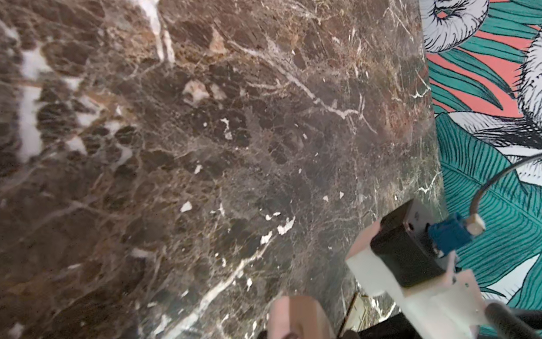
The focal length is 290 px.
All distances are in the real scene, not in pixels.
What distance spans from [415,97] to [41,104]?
54.1cm

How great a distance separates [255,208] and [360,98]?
21.0 cm

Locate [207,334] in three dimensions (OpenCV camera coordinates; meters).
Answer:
(-0.032, 0.080, 0.155)

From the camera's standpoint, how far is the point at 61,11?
0.129 meters

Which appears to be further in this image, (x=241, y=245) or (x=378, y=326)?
(x=378, y=326)

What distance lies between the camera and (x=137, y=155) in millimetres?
143

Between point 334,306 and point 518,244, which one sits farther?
point 518,244

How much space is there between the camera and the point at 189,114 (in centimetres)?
16.5

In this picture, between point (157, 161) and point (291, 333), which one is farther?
point (157, 161)

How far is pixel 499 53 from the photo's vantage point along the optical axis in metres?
0.585

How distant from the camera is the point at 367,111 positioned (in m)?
0.343

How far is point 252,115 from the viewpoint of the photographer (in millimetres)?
200

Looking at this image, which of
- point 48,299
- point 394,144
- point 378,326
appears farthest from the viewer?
point 394,144

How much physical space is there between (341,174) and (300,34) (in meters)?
0.124

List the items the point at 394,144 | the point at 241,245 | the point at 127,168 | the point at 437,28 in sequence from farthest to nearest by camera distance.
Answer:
the point at 437,28 → the point at 394,144 → the point at 241,245 → the point at 127,168

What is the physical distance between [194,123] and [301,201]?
0.100m

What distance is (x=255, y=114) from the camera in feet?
0.661

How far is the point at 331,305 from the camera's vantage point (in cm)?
24.1

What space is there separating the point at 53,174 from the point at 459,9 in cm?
80.6

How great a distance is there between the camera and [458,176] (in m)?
0.652

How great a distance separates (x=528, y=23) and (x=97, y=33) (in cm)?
76.9

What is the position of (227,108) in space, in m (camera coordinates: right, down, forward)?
(-0.025, -0.035, 0.185)

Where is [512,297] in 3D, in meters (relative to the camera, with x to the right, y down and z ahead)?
(0.552, 0.274, 0.593)
